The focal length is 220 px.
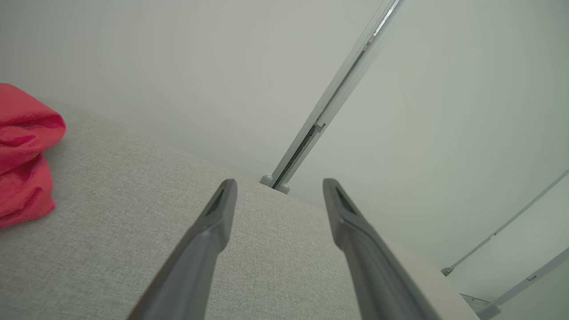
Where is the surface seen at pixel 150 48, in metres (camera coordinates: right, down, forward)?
(-0.379, -0.332, 0.583)

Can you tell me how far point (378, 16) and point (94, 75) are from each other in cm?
82.8

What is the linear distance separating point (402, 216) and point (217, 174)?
866mm

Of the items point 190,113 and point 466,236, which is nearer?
point 190,113

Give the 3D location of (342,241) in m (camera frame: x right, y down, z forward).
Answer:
(0.020, 0.027, 0.080)

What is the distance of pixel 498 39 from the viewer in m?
0.650

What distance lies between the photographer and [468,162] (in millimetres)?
860

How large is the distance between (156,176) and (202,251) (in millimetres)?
284

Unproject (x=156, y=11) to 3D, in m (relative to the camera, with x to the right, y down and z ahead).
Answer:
(-0.344, -0.409, 0.545)

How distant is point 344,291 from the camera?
31.9cm

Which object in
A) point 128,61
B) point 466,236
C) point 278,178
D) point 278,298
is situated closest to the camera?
point 278,298

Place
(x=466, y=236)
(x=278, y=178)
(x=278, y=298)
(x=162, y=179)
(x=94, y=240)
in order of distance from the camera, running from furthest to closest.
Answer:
(x=466, y=236) → (x=278, y=178) → (x=162, y=179) → (x=278, y=298) → (x=94, y=240)

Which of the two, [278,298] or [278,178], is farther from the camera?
[278,178]

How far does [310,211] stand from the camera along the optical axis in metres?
0.489

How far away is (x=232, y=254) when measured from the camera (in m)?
0.264

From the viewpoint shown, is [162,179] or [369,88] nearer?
[162,179]

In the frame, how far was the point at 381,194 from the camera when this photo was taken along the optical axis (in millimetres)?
892

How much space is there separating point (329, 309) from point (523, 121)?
1.056m

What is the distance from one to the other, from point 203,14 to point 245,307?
67.4 centimetres

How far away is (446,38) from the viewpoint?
2.102 ft

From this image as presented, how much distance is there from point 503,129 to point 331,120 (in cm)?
67.5

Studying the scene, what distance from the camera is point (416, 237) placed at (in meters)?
1.029

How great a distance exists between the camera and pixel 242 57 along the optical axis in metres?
0.621
